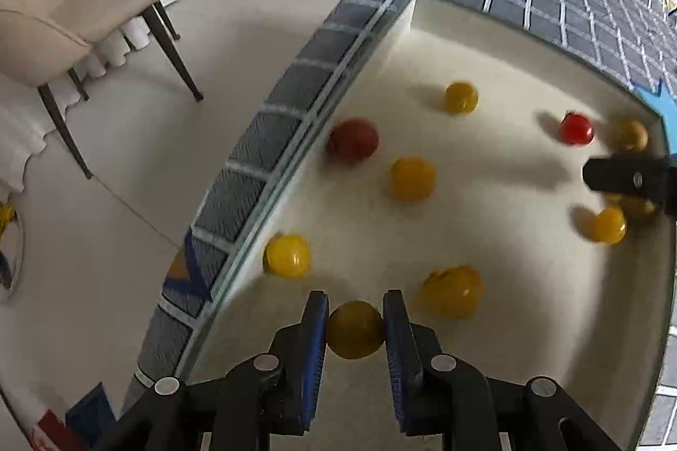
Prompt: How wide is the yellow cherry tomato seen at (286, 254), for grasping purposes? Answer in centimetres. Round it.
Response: Roughly 2 cm.

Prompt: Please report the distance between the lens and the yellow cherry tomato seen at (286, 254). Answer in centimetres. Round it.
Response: Roughly 13 cm.

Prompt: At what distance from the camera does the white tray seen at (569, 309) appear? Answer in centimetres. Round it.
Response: Roughly 14 cm.

